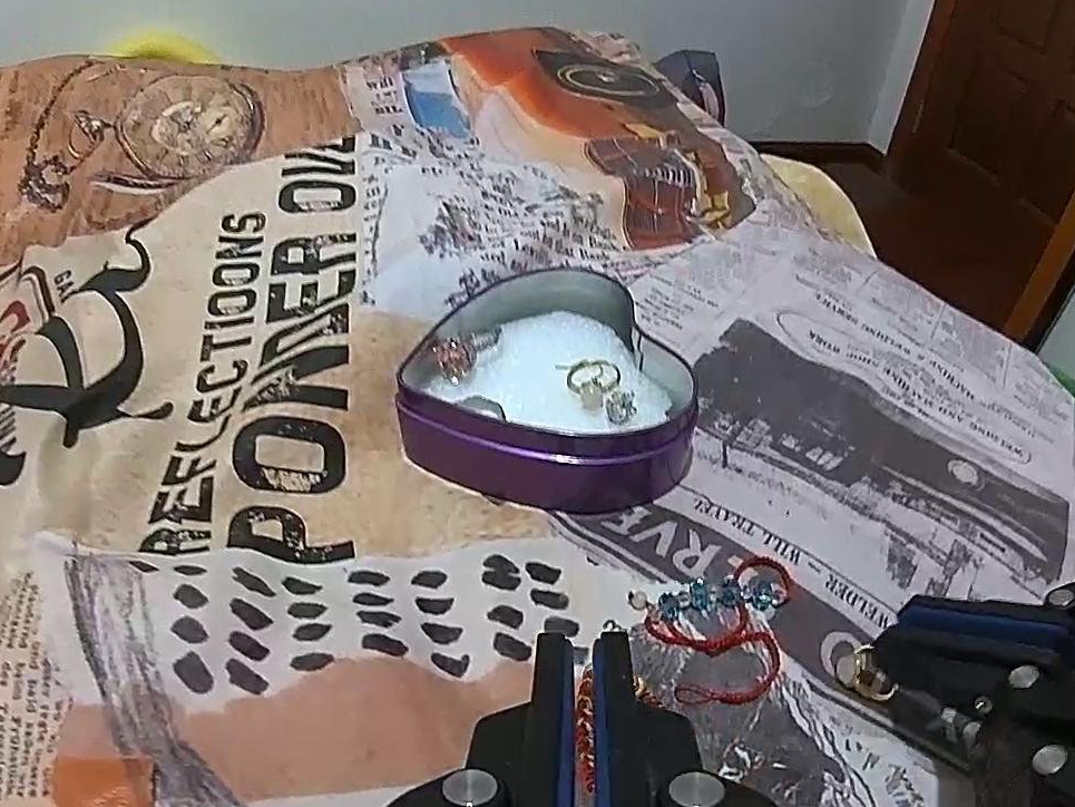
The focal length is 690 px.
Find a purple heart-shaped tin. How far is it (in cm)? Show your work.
Pixel: (476, 450)
Endpoints: (404, 361), (697, 412)
Apparent span = √((697 − 404)² + (412 − 361)²) = 297 px
Real span ≈ 10.0 cm
Distance = focal length × real span ÷ apparent span = 690 × 10.0 ÷ 297 = 23.2 cm
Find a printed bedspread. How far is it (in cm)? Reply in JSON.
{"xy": [154, 596], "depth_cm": 15.1}
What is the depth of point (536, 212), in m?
0.346
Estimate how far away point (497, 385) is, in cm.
23.7
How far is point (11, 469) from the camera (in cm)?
18.1
